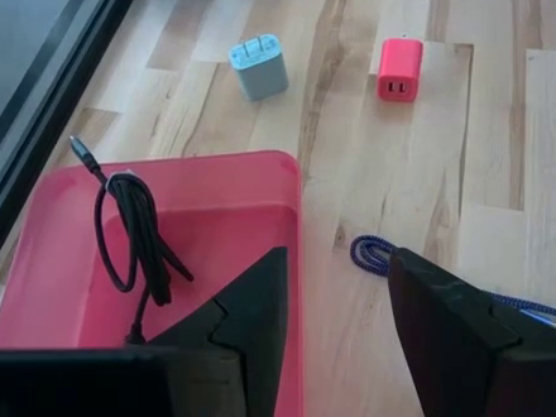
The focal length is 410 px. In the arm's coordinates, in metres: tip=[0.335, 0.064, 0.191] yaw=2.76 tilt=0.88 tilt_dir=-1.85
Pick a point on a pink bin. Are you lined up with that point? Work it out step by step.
Pink bin: pixel (236, 235)
Spot straight below the gripper: (353, 361)
Offset right in the picture ≈ -0.083 m
Offset up in the picture ≈ 0.091 m
Picture right, in the arm's axes = (cos(yaw), sin(yaw)) = (cos(2.76), sin(2.76)) = (-0.928, 0.372)
Picture up, in the arm's axes = (-sin(yaw), cos(yaw)) = (-0.372, -0.928)
Move = offset right × picture right + offset up × picture up = -0.083 × (-0.928, 0.372) + 0.091 × (-0.372, -0.928) = (0.043, -0.115) m
Goal = tip + move = (0.335, 0.064) + (0.043, -0.115) = (0.378, -0.051) m
Length of the move = √(0.043² + (-0.115)²) = 0.123 m
Lined up (within 0.02 m)? 0.123 ≥ 0.02, so no
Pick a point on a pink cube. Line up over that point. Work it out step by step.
Pink cube: pixel (399, 68)
Spot straight below the gripper: (353, 361)
Offset right in the picture ≈ 0.051 m
Offset up in the picture ≈ 0.207 m
Picture right, in the arm's axes = (cos(yaw), sin(yaw)) = (cos(2.76), sin(2.76)) = (-0.928, 0.372)
Picture up, in the arm's axes = (-sin(yaw), cos(yaw)) = (-0.372, -0.928)
Move = offset right × picture right + offset up × picture up = 0.051 × (-0.928, 0.372) + 0.207 × (-0.372, -0.928) = (-0.124, -0.173) m
Goal = tip + move = (0.335, 0.064) + (-0.124, -0.173) = (0.211, -0.109) m
Length of the move = √((-0.124)² + (-0.173)²) = 0.213 m
Lined up to begin with (within 0.02 m)? 0.213 ≥ 0.02, so no
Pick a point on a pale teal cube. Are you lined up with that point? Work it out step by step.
Pale teal cube: pixel (258, 68)
Spot straight below the gripper: (353, 361)
Offset right in the picture ≈ -0.063 m
Offset up in the picture ≈ 0.219 m
Picture right, in the arm's axes = (cos(yaw), sin(yaw)) = (cos(2.76), sin(2.76)) = (-0.928, 0.372)
Picture up, in the arm's axes = (-sin(yaw), cos(yaw)) = (-0.372, -0.928)
Move = offset right × picture right + offset up × picture up = -0.063 × (-0.928, 0.372) + 0.219 × (-0.372, -0.928) = (-0.023, -0.227) m
Goal = tip + move = (0.335, 0.064) + (-0.023, -0.227) = (0.312, -0.163) m
Length of the move = √((-0.023)² + (-0.227)²) = 0.228 m
Lined up (within 0.02 m)? 0.228 ≥ 0.02, so no
